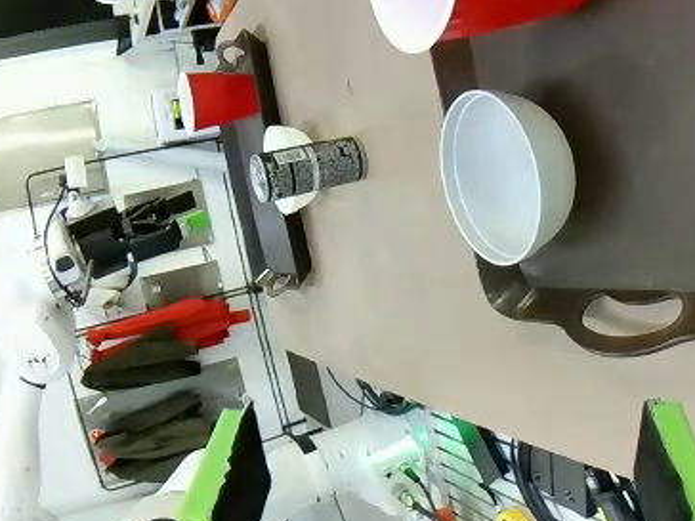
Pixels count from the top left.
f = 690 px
the spot at x=413, y=466 distance from viewpoint (inches):
43.8
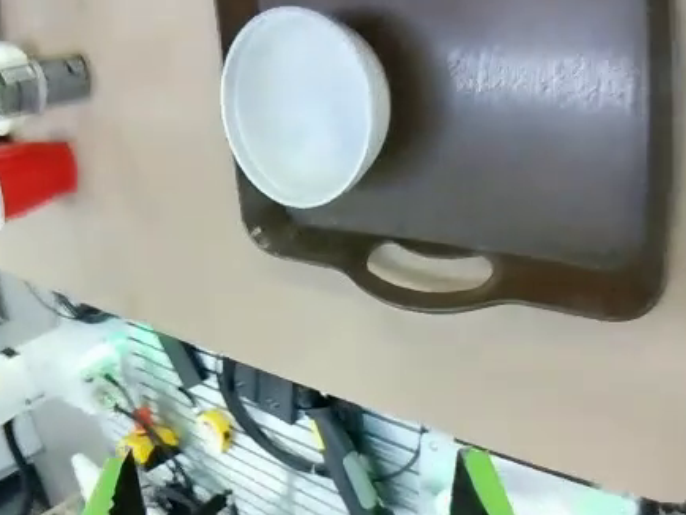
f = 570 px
the spot at x=362, y=353 distance from viewpoint (inches):
16.5
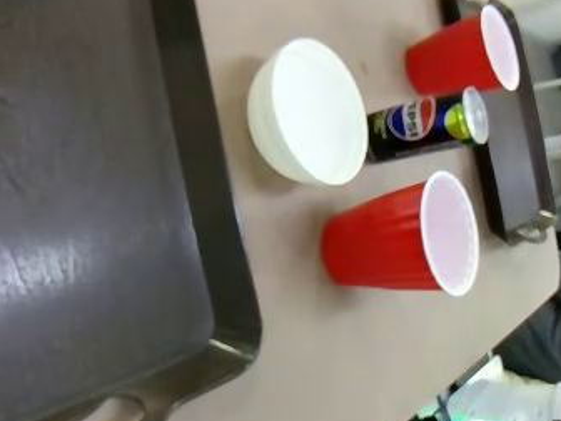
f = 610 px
the spot at x=538, y=154 distance from viewpoint (inches):
37.4
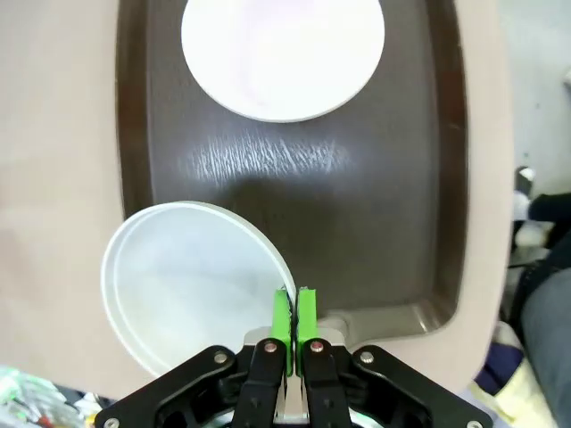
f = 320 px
the spot at x=420, y=42 distance from viewpoint (inches):
9.3
